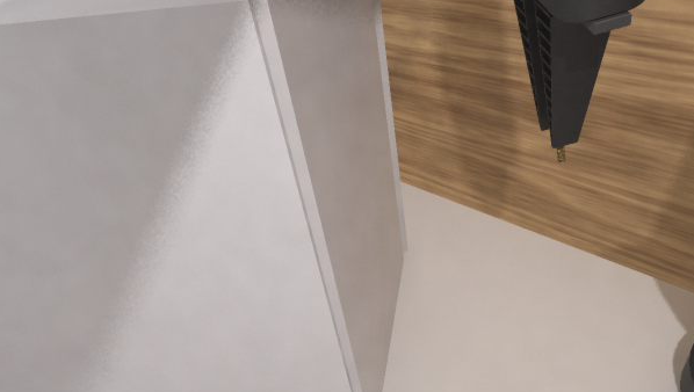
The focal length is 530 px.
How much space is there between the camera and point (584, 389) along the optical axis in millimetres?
384

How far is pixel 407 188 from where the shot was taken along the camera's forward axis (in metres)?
0.622

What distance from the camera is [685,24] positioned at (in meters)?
0.527

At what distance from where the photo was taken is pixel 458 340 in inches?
17.20

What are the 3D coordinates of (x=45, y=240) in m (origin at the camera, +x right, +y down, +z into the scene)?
(-0.169, 0.025, 0.299)

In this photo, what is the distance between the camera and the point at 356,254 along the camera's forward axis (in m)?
0.328

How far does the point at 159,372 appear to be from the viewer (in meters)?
0.366

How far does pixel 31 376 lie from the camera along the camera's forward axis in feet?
1.332

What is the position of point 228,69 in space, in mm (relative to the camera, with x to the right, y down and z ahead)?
(-46, -50, 211)

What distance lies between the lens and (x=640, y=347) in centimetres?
40.4

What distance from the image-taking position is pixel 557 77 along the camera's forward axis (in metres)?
0.307
